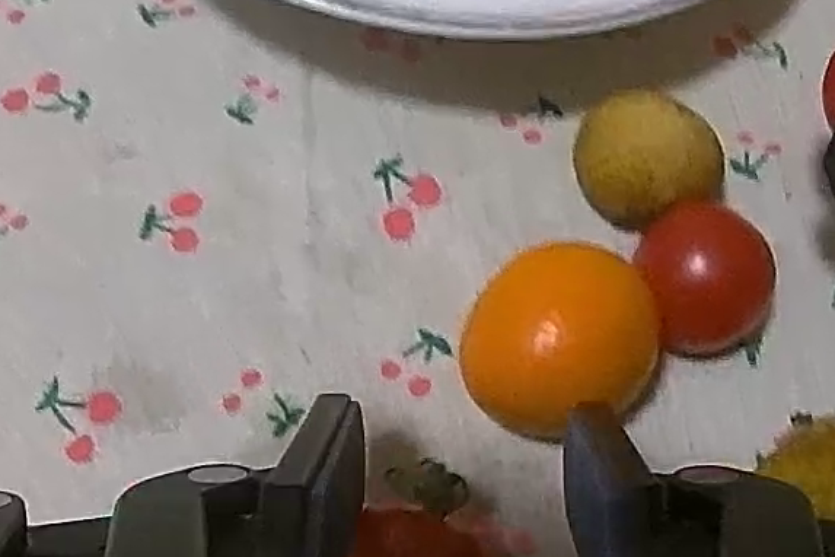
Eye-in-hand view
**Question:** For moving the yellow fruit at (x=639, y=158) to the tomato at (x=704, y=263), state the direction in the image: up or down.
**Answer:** down

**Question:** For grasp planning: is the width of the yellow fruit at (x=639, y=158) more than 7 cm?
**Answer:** no

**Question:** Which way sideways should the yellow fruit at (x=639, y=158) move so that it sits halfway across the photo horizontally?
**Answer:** left

